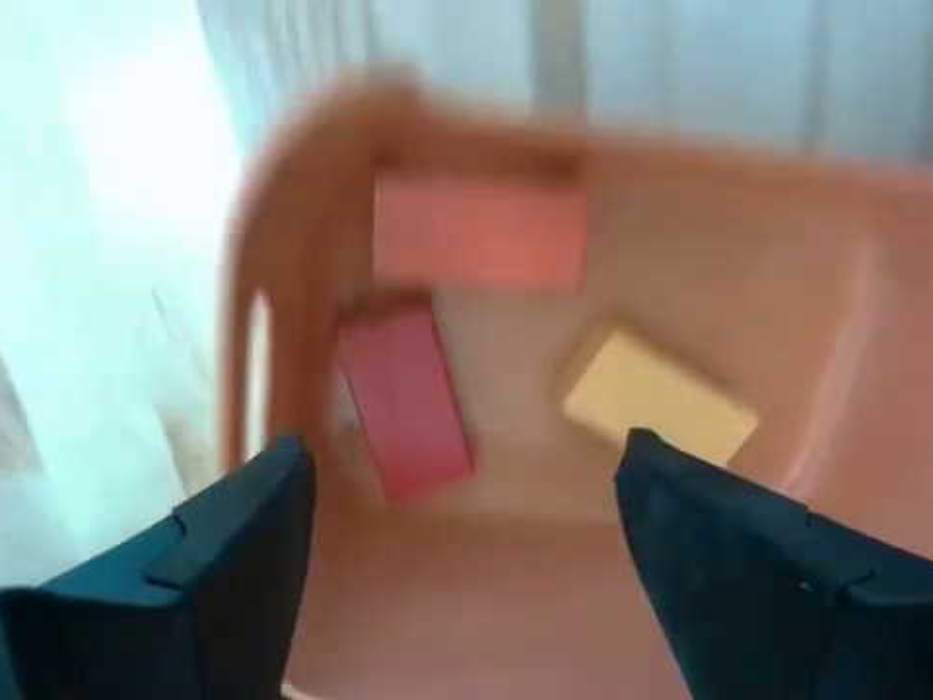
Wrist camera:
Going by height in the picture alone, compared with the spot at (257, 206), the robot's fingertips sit lower.
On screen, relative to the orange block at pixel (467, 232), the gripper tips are lower.
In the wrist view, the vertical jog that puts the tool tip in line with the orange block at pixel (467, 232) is 1.1 inches up.
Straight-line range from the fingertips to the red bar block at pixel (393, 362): 3.6 inches.
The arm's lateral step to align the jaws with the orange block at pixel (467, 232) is 0.3 inches to the right.
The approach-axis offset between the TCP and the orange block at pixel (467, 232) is 3.4 inches.
